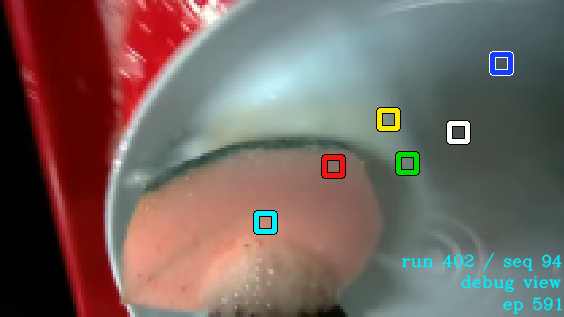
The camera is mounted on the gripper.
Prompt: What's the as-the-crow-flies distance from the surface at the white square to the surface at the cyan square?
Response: 5.5 cm

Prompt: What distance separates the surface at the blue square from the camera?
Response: 6.5 cm

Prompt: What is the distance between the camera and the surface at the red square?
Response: 7.7 cm

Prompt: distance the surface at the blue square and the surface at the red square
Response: 4.5 cm

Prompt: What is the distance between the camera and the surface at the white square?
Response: 7.4 cm

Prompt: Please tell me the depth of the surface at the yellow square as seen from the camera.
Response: 7.5 cm

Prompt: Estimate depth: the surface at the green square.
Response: 8.0 cm

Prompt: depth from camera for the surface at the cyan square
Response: 7.3 cm

